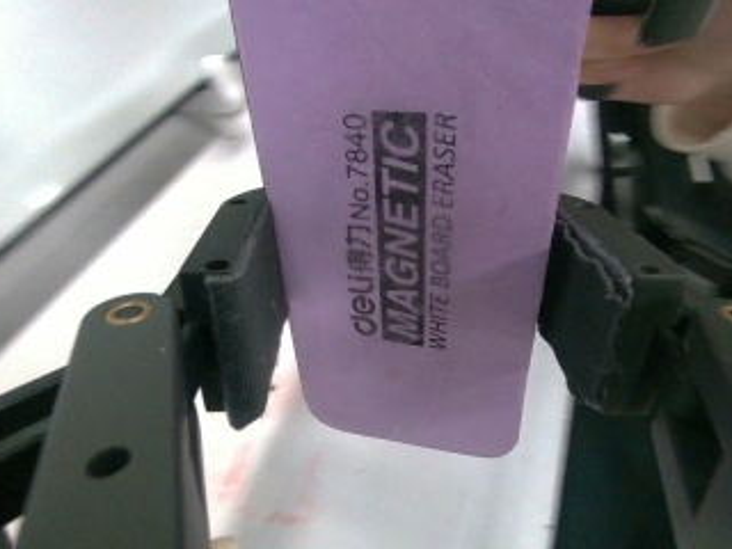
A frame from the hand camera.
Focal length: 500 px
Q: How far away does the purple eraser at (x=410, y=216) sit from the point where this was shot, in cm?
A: About 9.3 cm.
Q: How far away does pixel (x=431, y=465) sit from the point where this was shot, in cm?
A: About 17.6 cm.
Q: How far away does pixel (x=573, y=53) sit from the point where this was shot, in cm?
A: About 7.2 cm.
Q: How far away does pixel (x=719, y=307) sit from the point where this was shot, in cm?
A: About 7.5 cm.
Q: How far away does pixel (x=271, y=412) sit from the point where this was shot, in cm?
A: About 16.9 cm.
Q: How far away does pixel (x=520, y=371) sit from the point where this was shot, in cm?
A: About 10.5 cm.
